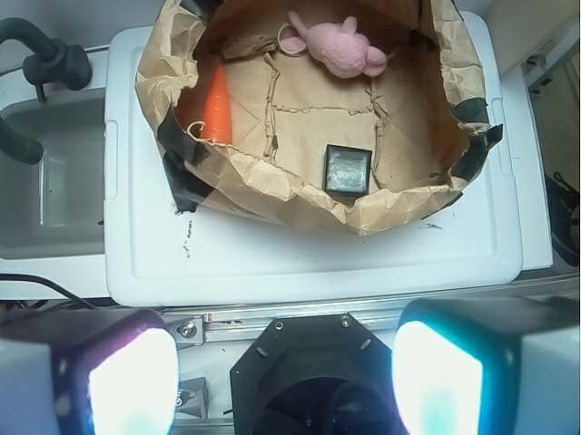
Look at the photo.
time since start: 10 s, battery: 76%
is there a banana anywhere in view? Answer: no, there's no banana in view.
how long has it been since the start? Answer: 10 s
Does the spot at 274,307 lie farther from the camera than the spot at 168,43? Write 1 for yes and 0 for no. Answer: 1
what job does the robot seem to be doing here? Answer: it seems to be putting small objects into a paper bag or picking them out of it.
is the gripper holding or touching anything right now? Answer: no, the gripper looks empty and isn't touching anything.
Given the brown paper basket near 272,195 and the spot at 33,299, return the one closer to the camera. Answer in a sentence. Answer: It looks like the brown paper basket near 272,195 is nearer.
